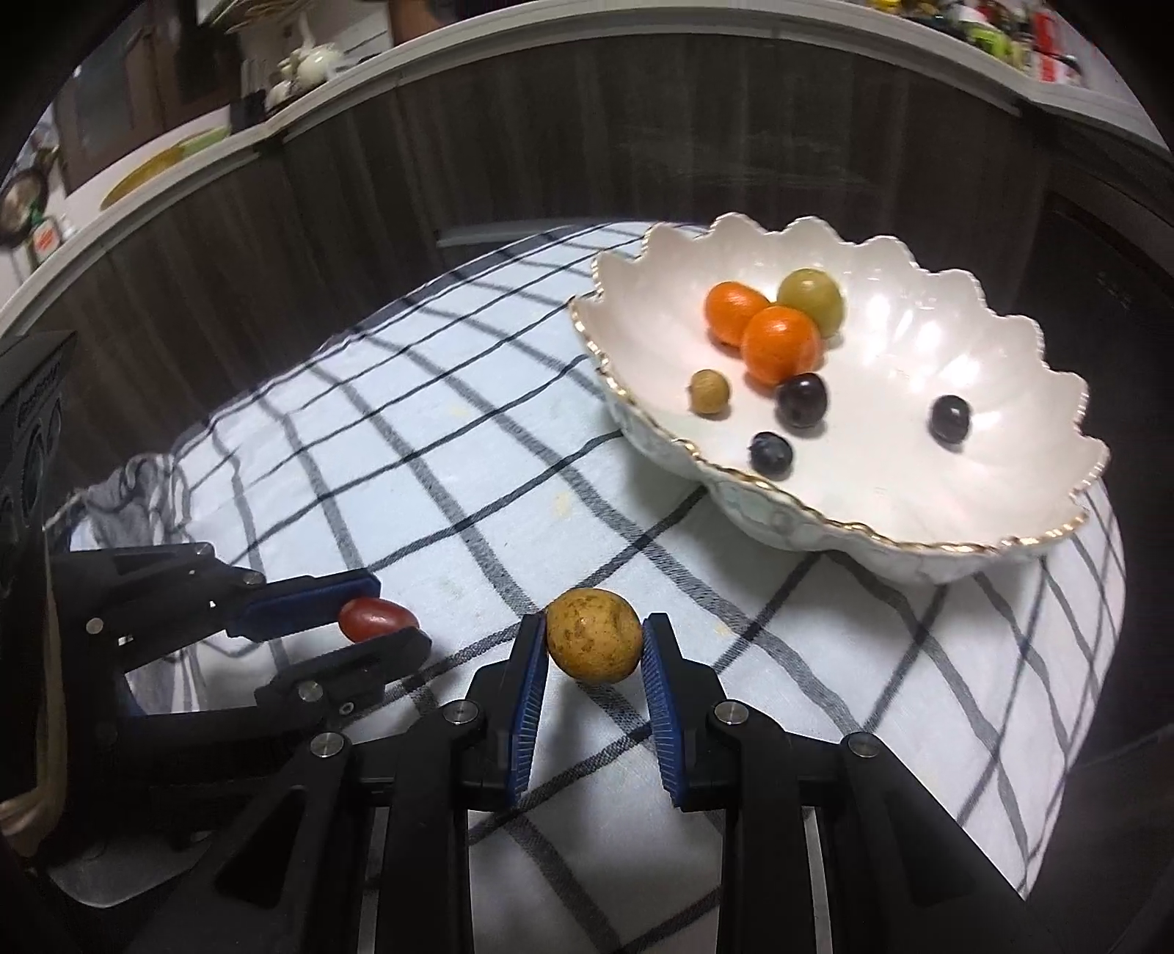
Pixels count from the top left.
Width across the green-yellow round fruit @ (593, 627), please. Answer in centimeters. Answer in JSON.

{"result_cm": 2.4}

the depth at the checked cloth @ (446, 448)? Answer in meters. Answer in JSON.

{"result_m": 0.236}

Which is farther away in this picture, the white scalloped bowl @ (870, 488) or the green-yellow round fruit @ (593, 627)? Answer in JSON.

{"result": "white scalloped bowl"}

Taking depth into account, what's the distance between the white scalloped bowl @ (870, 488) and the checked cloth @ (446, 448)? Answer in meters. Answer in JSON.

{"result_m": 0.217}

